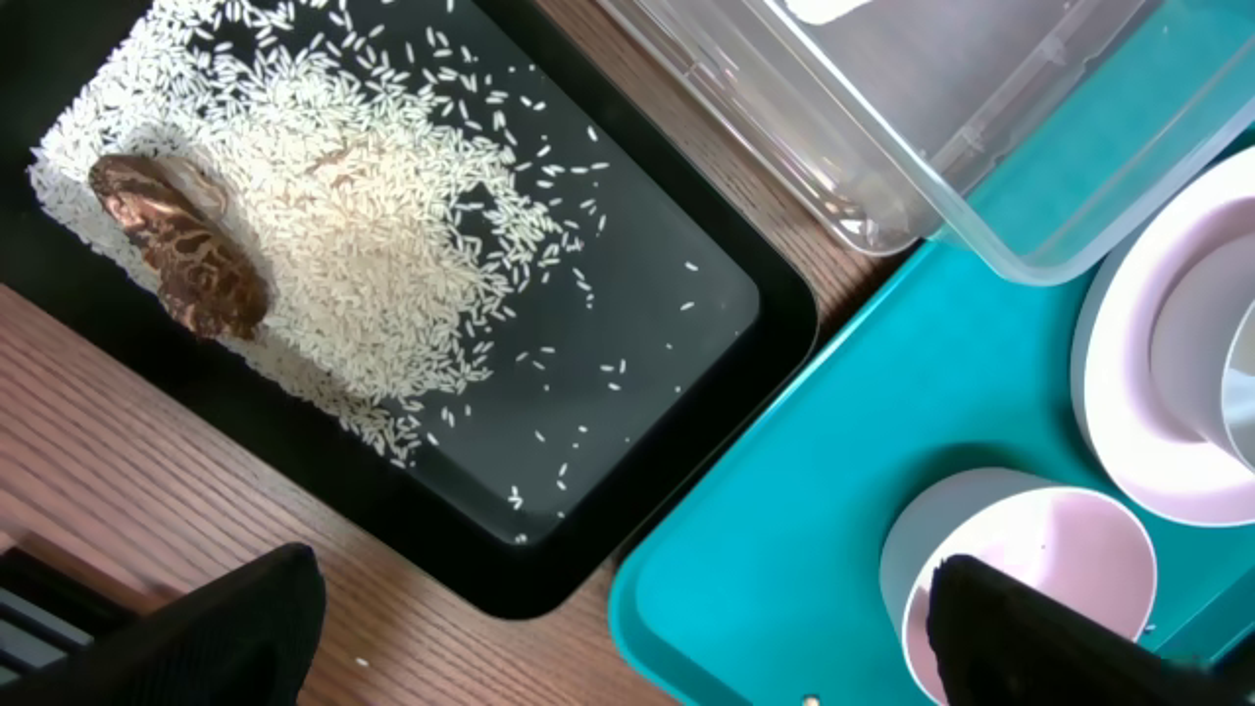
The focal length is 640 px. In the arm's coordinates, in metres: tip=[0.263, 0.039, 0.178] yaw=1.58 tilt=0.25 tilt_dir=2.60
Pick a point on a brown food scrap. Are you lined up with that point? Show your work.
Brown food scrap: pixel (179, 236)
Spot straight below the gripper: (570, 328)
Offset right in the image ≈ -0.140 m
Offset up in the image ≈ 0.040 m
Image right, in the arm's axes = (cos(yaw), sin(yaw)) = (cos(1.58), sin(1.58)) = (-0.009, 1.000)
Image up, in the arm's axes = (-sin(yaw), cos(yaw)) = (-1.000, -0.009)
Move = offset right × image right + offset up × image up = -0.140 × (-0.009, 1.000) + 0.040 × (-1.000, -0.009) = (-0.039, -0.140) m
Goal = tip + move = (0.263, 0.039) + (-0.039, -0.140) = (0.224, -0.101) m
Distance to move = √((-0.039)² + (-0.140)²) = 0.145 m
Lined up (within 0.02 m)? 0.145 ≥ 0.02, so no
